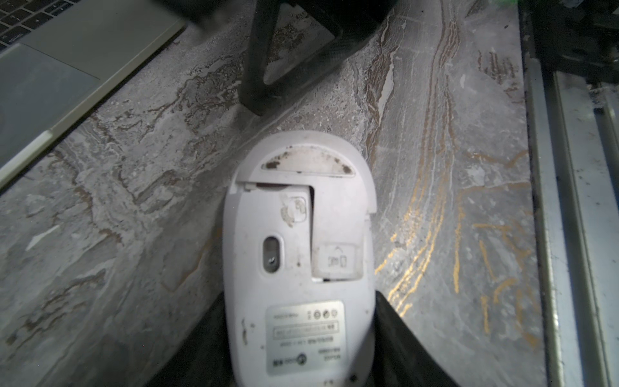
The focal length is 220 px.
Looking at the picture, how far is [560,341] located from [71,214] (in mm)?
244

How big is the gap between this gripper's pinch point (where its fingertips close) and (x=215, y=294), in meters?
0.043

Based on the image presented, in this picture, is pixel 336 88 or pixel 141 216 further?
pixel 336 88

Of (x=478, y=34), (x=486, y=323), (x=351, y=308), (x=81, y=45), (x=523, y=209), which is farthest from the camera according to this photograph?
(x=478, y=34)

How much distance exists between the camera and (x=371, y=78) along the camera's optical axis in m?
0.161

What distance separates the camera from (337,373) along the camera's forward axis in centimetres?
7.3

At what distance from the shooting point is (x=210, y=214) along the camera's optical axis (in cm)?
11.7

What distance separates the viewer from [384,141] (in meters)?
0.138

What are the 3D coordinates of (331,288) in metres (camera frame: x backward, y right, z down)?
(-0.077, 0.010, 0.035)

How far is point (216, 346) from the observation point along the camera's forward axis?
73 mm

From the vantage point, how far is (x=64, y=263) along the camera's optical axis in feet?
0.349

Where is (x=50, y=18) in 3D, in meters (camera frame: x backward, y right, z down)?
(-0.173, -0.205, -0.124)

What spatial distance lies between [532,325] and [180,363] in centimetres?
14.4

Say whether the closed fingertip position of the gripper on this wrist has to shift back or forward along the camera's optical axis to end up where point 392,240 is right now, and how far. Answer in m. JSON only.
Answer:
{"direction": "forward", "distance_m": 0.018}

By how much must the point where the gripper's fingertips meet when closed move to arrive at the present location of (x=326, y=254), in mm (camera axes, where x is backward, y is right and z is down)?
(17, 8, -26)

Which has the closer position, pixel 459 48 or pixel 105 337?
pixel 105 337

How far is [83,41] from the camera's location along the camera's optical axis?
162 mm

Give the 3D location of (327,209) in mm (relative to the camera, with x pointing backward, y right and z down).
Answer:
(-82, 9, 9)

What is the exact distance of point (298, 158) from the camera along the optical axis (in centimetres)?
8.5

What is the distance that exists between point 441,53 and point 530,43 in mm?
76

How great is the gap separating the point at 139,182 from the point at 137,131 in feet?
0.118

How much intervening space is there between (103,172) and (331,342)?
0.488ft

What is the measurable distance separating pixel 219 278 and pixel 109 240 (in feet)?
0.201

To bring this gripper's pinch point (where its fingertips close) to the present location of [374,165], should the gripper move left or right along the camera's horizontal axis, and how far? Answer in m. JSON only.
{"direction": "right", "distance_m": 0.042}

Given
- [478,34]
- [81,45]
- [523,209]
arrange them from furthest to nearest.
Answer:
[478,34]
[81,45]
[523,209]

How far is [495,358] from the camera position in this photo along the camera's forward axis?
0.306 feet

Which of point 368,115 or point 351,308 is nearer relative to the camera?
point 351,308
